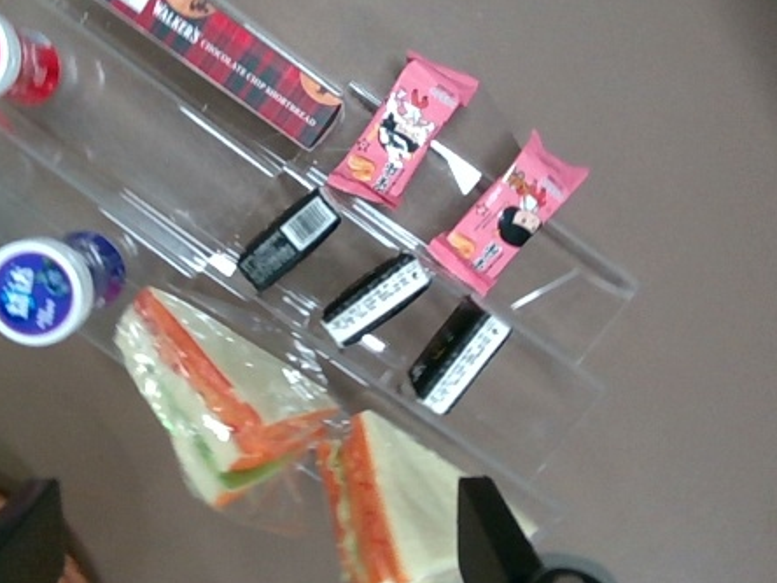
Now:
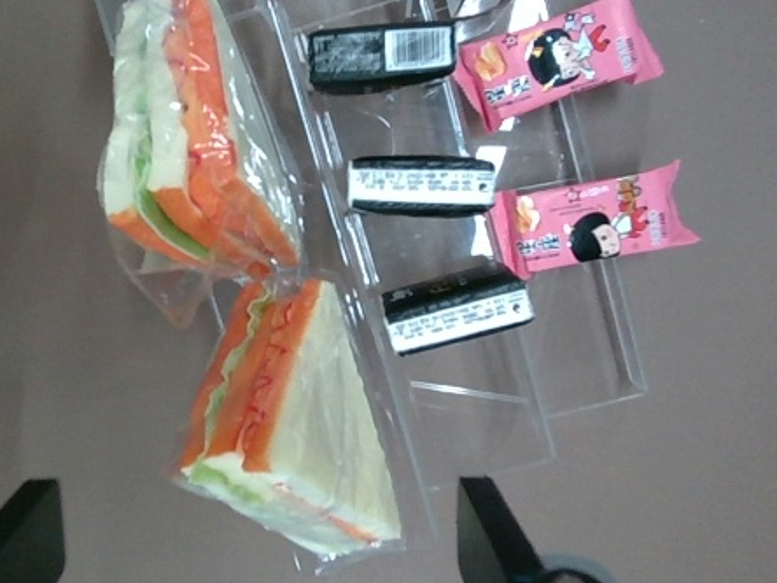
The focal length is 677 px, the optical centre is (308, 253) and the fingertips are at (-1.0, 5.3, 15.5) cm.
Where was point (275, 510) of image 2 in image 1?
out of view
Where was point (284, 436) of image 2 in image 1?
[406, 549]
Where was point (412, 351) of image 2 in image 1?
[451, 406]
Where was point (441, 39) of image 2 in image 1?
[319, 207]
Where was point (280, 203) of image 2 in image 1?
[302, 396]
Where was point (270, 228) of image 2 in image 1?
[306, 417]
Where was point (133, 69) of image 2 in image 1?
[154, 388]
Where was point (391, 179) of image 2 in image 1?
[354, 313]
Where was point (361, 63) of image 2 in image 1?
[281, 258]
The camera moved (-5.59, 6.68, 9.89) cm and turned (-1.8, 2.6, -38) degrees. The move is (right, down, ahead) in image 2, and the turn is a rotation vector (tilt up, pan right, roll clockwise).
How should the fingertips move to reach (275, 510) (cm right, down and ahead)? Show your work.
Match in image 1: out of view, so can't triangulate
Depth by eye ≈ 27.1 cm
Right of the camera = (x - centre x) * depth / focal length = (275 - 308) * 27.1 / 677 = -1.3 cm
Down from the camera = (y - centre y) * depth / focal length = (510 - 253) * 27.1 / 677 = 10.3 cm
Offset = (right, down, depth) - fingertips = (-1.3, 10.3, 27.1) - (-1.0, 5.3, 15.5) = (-0.3, 5.0, 11.6) cm
Would the fingertips close on that exact spot? no
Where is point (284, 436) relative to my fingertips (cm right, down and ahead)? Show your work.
Match in image 1: (406, 549)
Lens distortion: small
With the camera's turn undone = (406, 549) rotated by (1.8, -2.6, 38) degrees = (183, 514)
Parallax in x = 183 - 284 = -101 px
Pixels from centre = 183 - 308 = -125 px
Depth = (focal length * move right - pixels from centre * move ahead) / parallax = (677 * (-5.59) - (-125) * 9.89) / (-101) = (-3784.43 - (-1236.25)) / (-101) = -2548.18 / (-101) = 25.2 cm
Right of the camera = (x - centre x) * depth / focal length = (284 - 308) * 25.2 / 677 = -0.9 cm
Down from the camera = (y - centre y) * depth / focal length = (436 - 253) * 25.2 / 677 = 6.8 cm
Offset = (right, down, depth) - fingertips = (-0.9, 6.8, 25.2) - (-1.0, 5.3, 15.5) = (0.1, 1.5, 9.7) cm
Would the fingertips close on that exact spot? no
